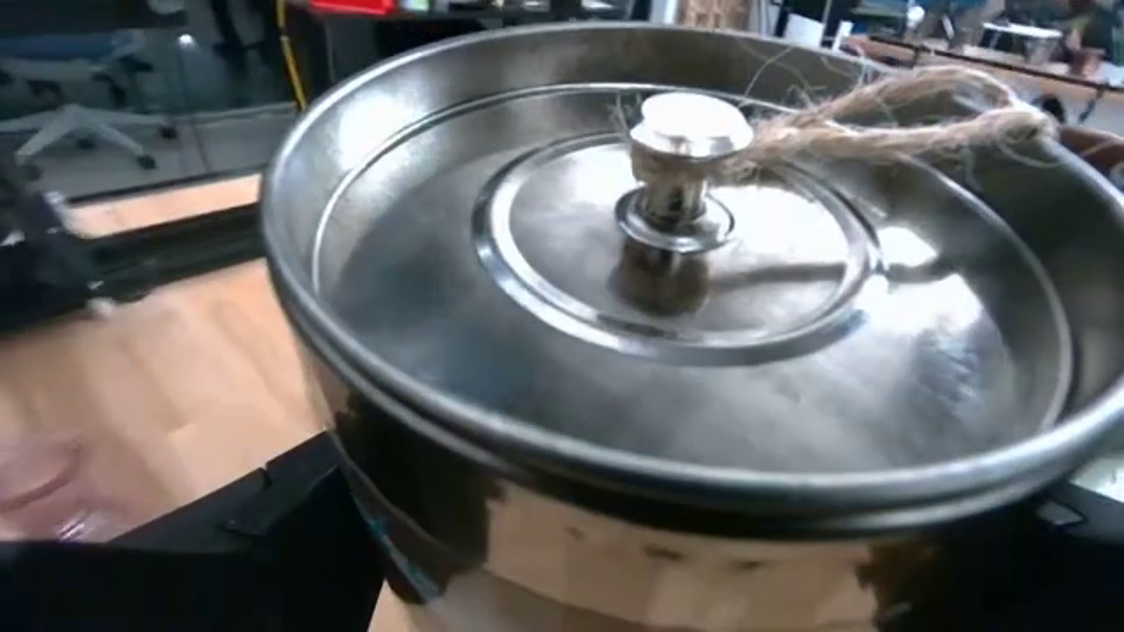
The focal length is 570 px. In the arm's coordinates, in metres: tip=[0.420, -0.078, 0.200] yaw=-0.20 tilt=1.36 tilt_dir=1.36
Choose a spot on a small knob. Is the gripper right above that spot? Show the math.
Small knob: pixel (685, 132)
Spot straight below the gripper: (629, 414)
Offset right in the image ≈ 0.004 m
Offset up in the image ≈ 0.003 m
Image right, in the arm's axes = (cos(yaw), sin(yaw)) = (cos(-0.20), sin(-0.20)) = (0.980, -0.199)
Image up, in the arm's axes = (-sin(yaw), cos(yaw)) = (0.199, 0.980)
Move = offset right * image right + offset up * image up = 0.004 * (0.980, -0.199) + 0.003 * (0.199, 0.980) = (0.005, 0.002) m
Goal = tip + move = (0.420, -0.078) + (0.005, 0.002) = (0.425, -0.076) m
Length of the move = sqrt(0.005^2 + 0.002^2) = 0.005 m
Lined up (within 0.02 m)? 0.005 < 0.02, so yes
